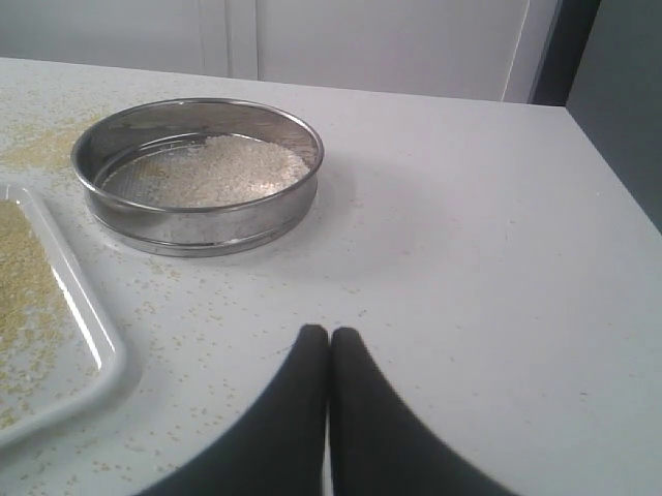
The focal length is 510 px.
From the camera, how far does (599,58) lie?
0.943 meters

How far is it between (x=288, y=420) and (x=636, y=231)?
0.461 metres

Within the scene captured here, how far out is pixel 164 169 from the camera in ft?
1.572

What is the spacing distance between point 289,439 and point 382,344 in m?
0.263

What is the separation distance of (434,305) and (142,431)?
0.660 feet

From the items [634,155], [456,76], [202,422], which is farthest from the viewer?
[456,76]

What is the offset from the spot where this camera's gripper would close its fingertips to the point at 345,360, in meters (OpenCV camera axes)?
(0.004, -0.006, -0.022)

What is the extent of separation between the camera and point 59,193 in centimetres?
44.7

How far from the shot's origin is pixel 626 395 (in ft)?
1.005

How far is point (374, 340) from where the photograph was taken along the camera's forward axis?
330 mm

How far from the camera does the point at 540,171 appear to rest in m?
0.529

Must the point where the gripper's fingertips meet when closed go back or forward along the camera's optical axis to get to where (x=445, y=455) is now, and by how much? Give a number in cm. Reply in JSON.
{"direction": "back", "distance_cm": 5.1}

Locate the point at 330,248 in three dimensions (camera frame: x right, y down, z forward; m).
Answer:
(0.000, 0.017, 0.404)

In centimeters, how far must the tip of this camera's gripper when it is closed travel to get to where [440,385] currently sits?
20.6

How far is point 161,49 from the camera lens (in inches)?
40.73

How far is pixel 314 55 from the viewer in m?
1.012

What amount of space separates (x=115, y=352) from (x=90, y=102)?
40.6 centimetres

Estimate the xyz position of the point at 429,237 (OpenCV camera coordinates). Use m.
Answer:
(0.083, 0.008, 0.425)

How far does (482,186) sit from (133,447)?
0.373 metres

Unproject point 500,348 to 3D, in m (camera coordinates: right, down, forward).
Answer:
(0.110, 0.078, 0.330)

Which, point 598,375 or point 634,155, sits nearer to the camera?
point 598,375

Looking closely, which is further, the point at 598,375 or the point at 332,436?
the point at 598,375

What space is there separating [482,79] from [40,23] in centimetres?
88.8

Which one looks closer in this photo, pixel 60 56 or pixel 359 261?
pixel 359 261

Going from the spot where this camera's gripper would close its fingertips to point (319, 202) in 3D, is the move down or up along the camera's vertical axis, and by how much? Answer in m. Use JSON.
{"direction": "up", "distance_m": 0.055}

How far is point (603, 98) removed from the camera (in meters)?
0.947

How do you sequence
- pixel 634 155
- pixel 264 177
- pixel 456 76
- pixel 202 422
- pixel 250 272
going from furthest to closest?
1. pixel 456 76
2. pixel 634 155
3. pixel 264 177
4. pixel 250 272
5. pixel 202 422
